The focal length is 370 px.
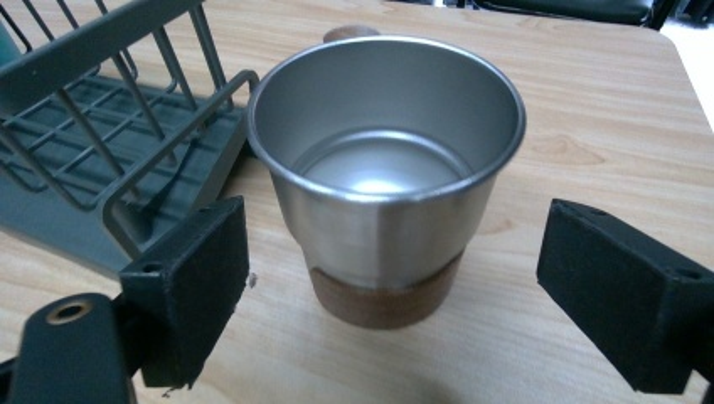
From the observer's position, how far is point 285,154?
0.13 meters

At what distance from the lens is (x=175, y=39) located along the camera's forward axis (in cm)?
32.4

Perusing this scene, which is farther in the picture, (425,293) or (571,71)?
(571,71)

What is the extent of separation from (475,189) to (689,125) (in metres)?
0.23

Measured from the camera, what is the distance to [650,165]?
0.653 feet

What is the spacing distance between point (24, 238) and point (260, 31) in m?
0.24

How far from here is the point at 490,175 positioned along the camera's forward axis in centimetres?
8.5

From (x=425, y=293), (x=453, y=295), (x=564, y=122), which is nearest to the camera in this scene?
(x=425, y=293)

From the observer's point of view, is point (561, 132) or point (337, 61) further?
point (561, 132)

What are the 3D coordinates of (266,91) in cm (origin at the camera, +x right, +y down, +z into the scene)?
(-2.8, -3.4, 11.4)

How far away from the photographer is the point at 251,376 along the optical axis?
13.5cm

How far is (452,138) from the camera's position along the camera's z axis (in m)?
0.14

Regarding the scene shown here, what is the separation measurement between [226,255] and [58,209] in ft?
0.47

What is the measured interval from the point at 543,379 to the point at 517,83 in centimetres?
20.1

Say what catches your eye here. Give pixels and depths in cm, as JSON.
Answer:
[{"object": "steel cup", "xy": [384, 169], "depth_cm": 14.3}]

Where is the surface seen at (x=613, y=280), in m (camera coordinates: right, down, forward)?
(0.048, 0.015, 0.068)

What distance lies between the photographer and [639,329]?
63mm

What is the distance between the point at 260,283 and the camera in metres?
0.16
